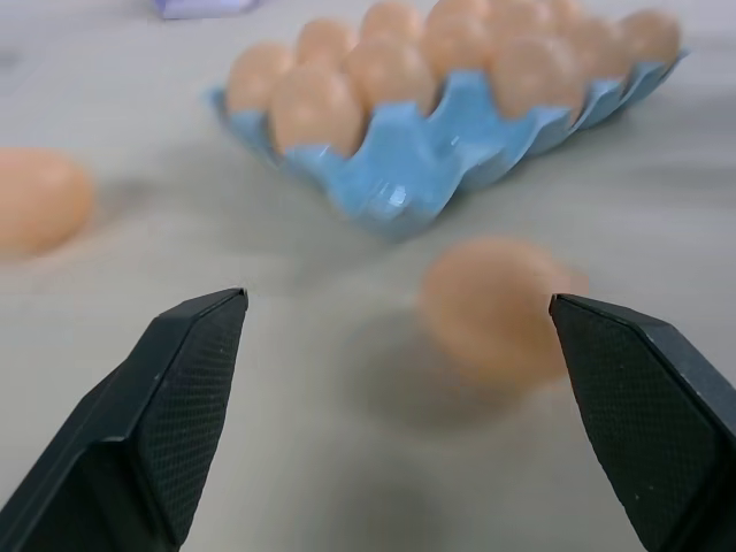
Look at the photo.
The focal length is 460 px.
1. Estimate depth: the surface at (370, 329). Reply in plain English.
The z-distance from the camera to the surface at (370, 329) is 14.6 cm.
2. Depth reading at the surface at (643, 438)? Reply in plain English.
The distance from the camera to the surface at (643, 438) comes out to 7.0 cm.
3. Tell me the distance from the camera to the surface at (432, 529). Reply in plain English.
The distance between the lens and the surface at (432, 529) is 9.7 cm.
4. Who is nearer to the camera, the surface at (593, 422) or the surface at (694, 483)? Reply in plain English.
In the comparison between the surface at (593, 422) and the surface at (694, 483), the closer to the camera is the surface at (694, 483).
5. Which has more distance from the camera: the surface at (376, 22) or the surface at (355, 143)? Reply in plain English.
Between the surface at (355, 143) and the surface at (376, 22), the object deeper in the scene is the surface at (376, 22).
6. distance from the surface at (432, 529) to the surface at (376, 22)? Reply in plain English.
The Euclidean distance from the surface at (432, 529) to the surface at (376, 22) measures 24.1 cm.
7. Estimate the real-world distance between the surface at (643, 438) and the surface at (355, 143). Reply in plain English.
Between the surface at (643, 438) and the surface at (355, 143), the distance is 15.4 cm.
